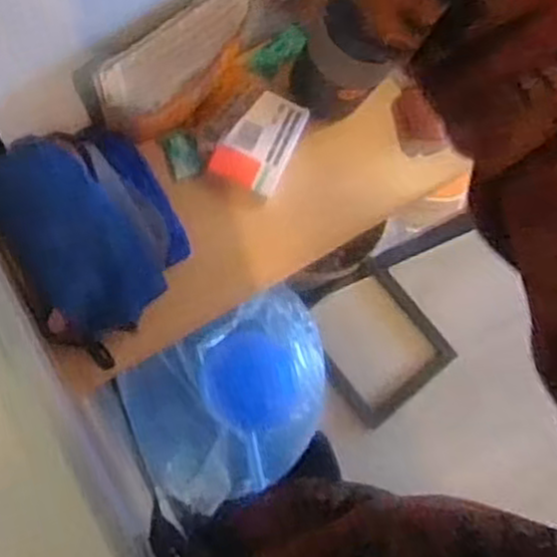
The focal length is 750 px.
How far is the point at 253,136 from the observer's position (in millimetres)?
615

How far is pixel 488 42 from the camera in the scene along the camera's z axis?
22.6 centimetres

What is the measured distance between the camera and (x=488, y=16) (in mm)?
219

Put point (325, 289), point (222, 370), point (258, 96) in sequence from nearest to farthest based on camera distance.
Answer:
point (258, 96) → point (222, 370) → point (325, 289)

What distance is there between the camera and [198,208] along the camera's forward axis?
63.4 cm

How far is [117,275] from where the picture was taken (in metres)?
0.56

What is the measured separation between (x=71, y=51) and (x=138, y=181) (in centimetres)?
15.7

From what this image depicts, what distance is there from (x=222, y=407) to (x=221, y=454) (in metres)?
0.05

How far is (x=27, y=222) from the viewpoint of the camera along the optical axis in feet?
1.77

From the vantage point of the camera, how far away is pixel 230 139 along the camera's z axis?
61.0cm

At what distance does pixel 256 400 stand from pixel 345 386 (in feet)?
1.28

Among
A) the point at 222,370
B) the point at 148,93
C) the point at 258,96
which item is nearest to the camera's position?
the point at 148,93

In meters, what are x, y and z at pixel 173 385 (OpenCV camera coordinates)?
(-0.117, 0.114, 0.845)

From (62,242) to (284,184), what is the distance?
0.20 m

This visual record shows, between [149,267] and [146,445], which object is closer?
[149,267]

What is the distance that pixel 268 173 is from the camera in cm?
61.9

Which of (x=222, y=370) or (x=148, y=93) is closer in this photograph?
(x=148, y=93)

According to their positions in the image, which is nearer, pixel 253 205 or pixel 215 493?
pixel 253 205

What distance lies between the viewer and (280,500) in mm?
520

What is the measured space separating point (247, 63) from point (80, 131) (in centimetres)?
15.8

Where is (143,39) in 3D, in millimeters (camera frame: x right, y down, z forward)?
(-88, -157, 472)

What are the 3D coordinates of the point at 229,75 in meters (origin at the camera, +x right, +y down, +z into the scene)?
(-0.041, -0.174, 0.630)

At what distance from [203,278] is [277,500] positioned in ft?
0.58
